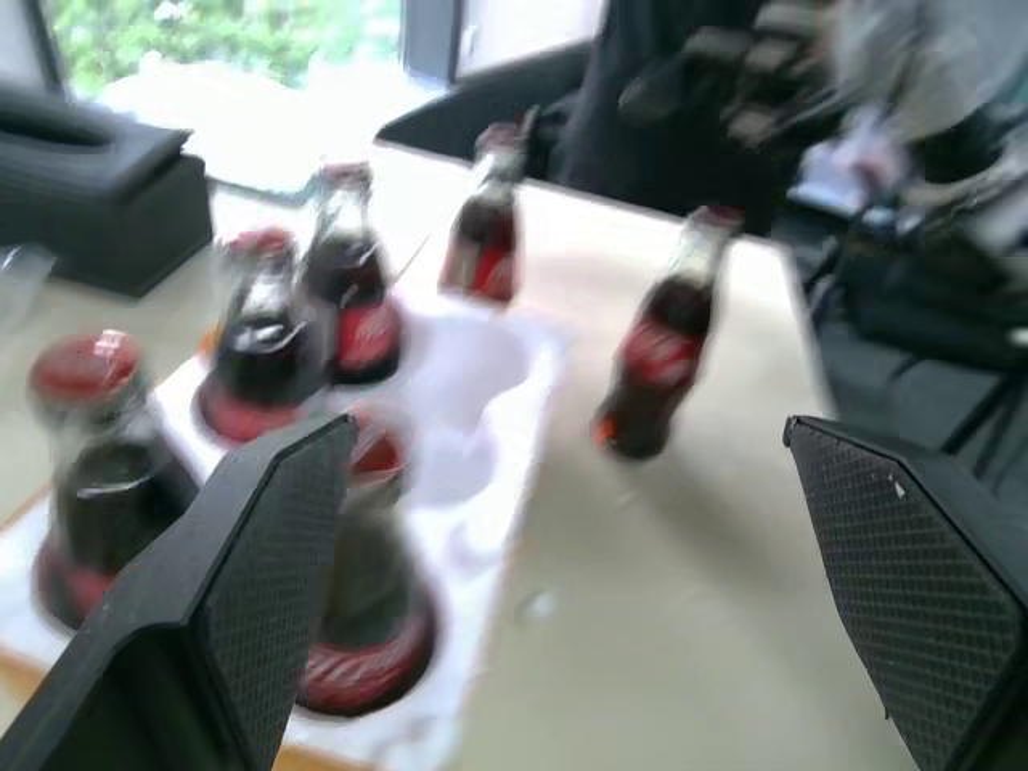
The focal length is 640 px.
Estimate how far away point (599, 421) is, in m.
0.432
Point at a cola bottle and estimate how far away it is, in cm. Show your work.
Location: (344, 273)
Endpoints: (325, 167), (369, 383)
Span in the image = √((369 − 325)² + (383 − 167)²) = 220 px
True span ≈ 11.1 cm
Distance from the camera = focal length × true span / span in the image = 640 × 11.1 / 220 = 32.3 cm
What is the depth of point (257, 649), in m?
0.066
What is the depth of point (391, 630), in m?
0.201
